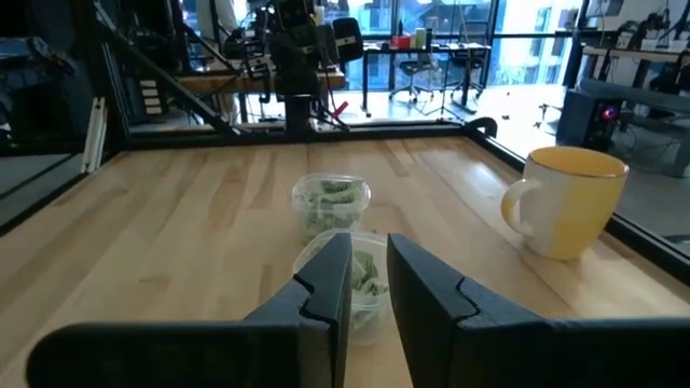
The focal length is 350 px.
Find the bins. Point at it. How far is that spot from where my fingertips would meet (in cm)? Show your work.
Where the fingertips would meet: pixel (377, 252), depth ≈ 10.9 cm
Bins: pixel (331, 203), depth ≈ 39.3 cm
Ahead = object depth − fingertip depth = 39.3 − 10.9 = 28.4 cm
Right of the fingertips ≈ -2.4 cm
Down from the fingertips ≈ -0.7 cm
Total distance = √(ahead² + right² + down²) = √(28.4² + (-2.4)² + (-0.7)²) = 28.5 cm
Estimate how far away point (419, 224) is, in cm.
44.1
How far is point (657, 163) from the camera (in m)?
2.777
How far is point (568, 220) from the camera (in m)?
0.338
